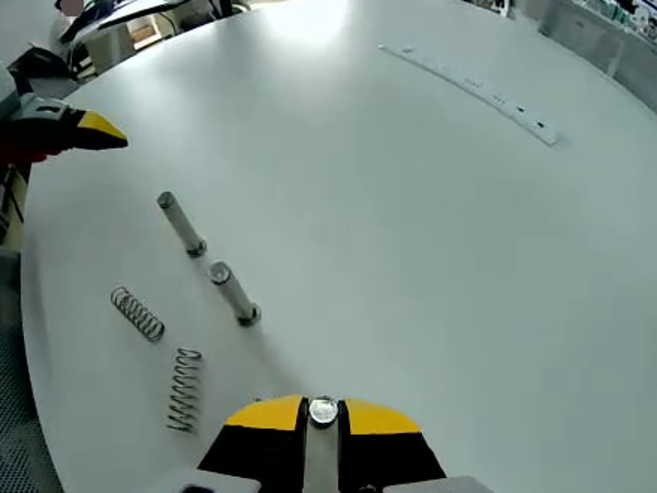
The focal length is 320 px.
Prompt: Tell me how far into the scene point 391,98 sits, measured from the camera. In cm, please. Return JSON.
Response: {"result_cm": 33.7}

Prompt: Identify the one closer to the camera: point 368,397 or point 237,156. Return JSON.
Response: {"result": "point 368,397"}

Prompt: How far is it from point 554,212 over to point 523,424 (cm)? Return JSON.
Response: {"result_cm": 19.1}

Prompt: camera to point 554,212 longer than camera to point 461,355? Return JSON.
Response: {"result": true}

Prompt: the camera and point 523,424 less than 8 centimeters apart? Return JSON.
Response: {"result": false}

Prompt: Could you estimate how far point 255,228 is from the camera (cm)? Return JSON.
Response: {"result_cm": 23.7}

Prompt: What's the spatial distance between point 391,98 and point 237,156 (cm)? Return JSON.
Response: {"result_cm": 19.0}

Prompt: How distant is point 461,355 from point 255,228 (cm)? Return JSON.
Response: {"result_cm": 17.2}

